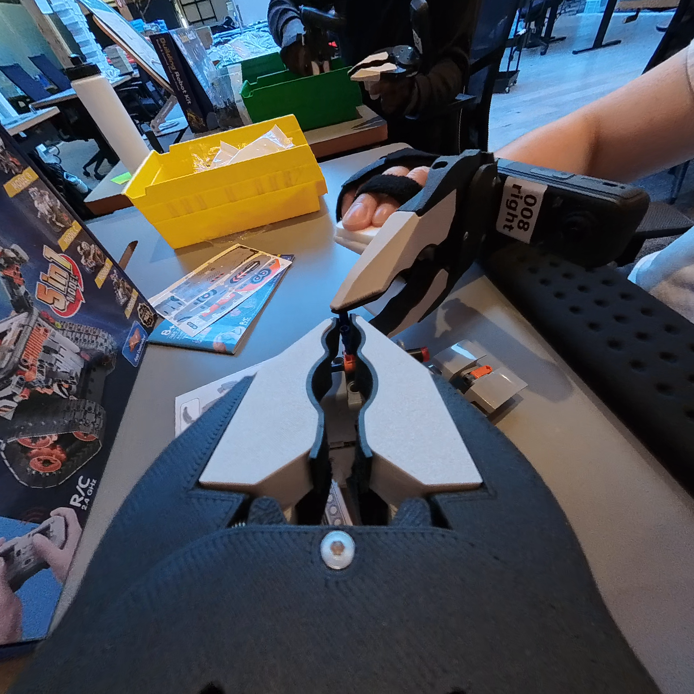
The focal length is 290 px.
Query: Report the depth value at the spot at (642,176). (Unit: inches)
Result: ~13 inches
Query: What's the distance to the spot at (353,189) from the camera position in inches?
Result: ~8 inches
Query: Estimate the distance between the camera and the spot at (313,225). (Unit: inches)
Result: ~19 inches
Query: Which of these is closer to the viewer: the spot at (579,310) or the spot at (0,376)?
Result: the spot at (0,376)
Query: I need the actual distance from the spot at (353,189) to the spot at (579,310), not the on-screen one. (Unit: inches)
Result: ~9 inches
